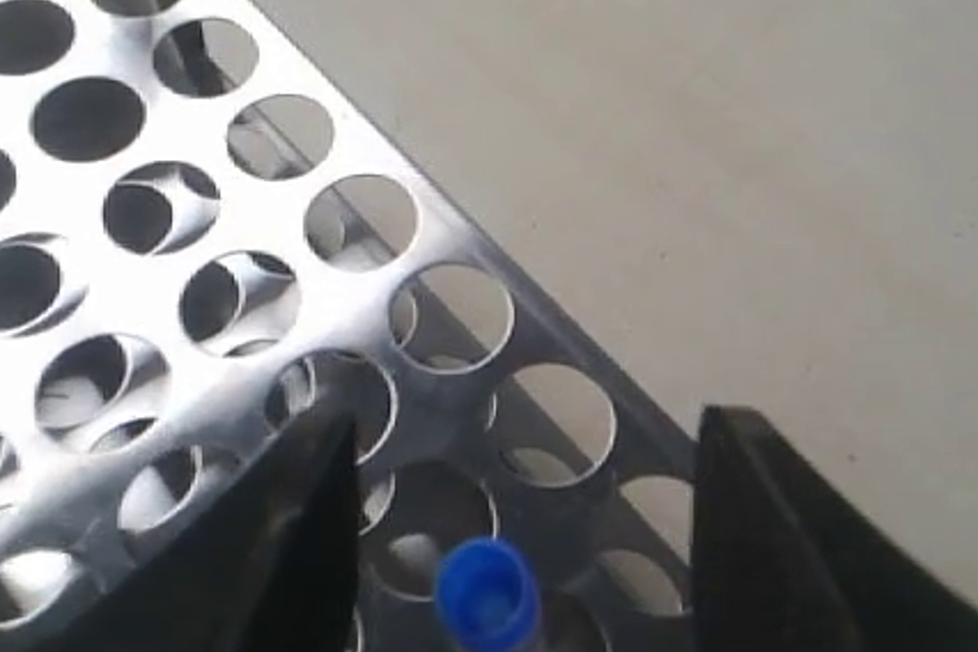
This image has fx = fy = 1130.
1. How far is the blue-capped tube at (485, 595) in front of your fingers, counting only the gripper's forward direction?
0.009 m
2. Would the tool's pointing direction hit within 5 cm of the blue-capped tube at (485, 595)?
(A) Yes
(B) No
(A) Yes
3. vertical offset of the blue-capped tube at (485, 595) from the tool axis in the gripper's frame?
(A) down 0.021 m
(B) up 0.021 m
(A) down 0.021 m
